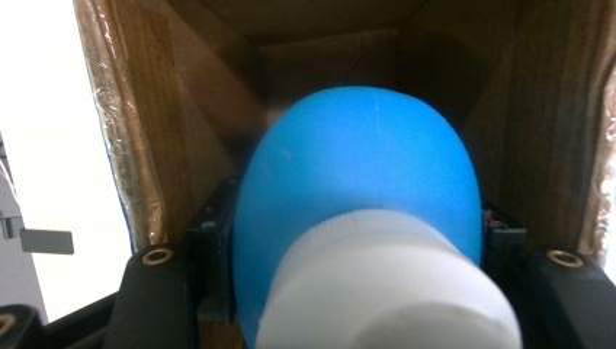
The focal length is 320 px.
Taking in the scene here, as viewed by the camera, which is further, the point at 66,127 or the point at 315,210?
the point at 66,127

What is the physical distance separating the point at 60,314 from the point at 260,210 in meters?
0.335

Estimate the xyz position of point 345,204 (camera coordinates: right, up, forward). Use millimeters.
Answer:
(8, -6, 68)

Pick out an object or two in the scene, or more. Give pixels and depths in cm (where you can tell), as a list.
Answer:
- white cap (385, 291)
- blue bottle (356, 166): 6.9 cm

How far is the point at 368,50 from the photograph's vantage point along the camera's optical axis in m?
0.226

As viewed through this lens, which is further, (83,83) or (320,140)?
(83,83)

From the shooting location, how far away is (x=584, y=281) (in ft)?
0.202

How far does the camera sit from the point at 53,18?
22.6 cm

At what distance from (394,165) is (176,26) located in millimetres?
69

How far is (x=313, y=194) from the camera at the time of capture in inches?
2.73

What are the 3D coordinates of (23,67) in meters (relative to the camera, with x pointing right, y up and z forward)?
(-0.214, 0.081, 0.236)

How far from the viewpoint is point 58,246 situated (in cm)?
27.5

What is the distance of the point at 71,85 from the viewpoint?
0.238 metres

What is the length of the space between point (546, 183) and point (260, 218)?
0.289ft

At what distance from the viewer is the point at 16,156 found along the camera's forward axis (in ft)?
0.835

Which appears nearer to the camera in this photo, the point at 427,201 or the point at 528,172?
the point at 427,201

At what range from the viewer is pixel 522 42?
4.05 inches

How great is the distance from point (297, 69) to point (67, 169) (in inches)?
8.04
